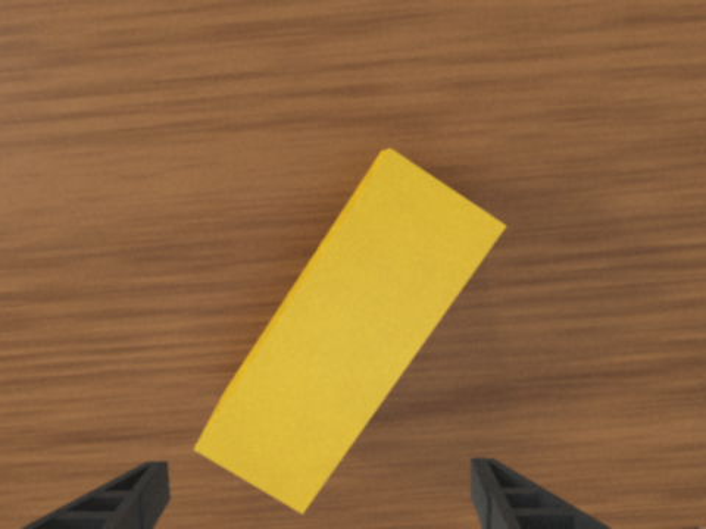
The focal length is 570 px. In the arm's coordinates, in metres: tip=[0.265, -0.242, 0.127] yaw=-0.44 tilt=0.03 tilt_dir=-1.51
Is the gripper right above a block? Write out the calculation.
Block: pixel (347, 329)
Going straight down, the gripper lands at: (332, 321)
Gap right in the picture ≈ 0.007 m
Gap up in the picture ≈ -0.003 m
Picture right, in the arm's axes = (cos(yaw), sin(yaw)) = (cos(-0.44), sin(-0.44)) = (0.905, -0.426)
Picture up, in the arm's axes = (-sin(yaw), cos(yaw)) = (0.426, 0.905)
Move = gap right * picture right + gap up * picture up = 0.007 * (0.905, -0.426) + (-0.003) * (0.426, 0.905) = (0.005, -0.006) m
Goal = tip + move = (0.265, -0.242) + (0.005, -0.006) = (0.270, -0.248) m
Distance to move = sqrt(0.005^2 + (-0.006)^2) = 0.008 m
Lined up (within 0.02 m)? 0.008 < 0.02, so yes
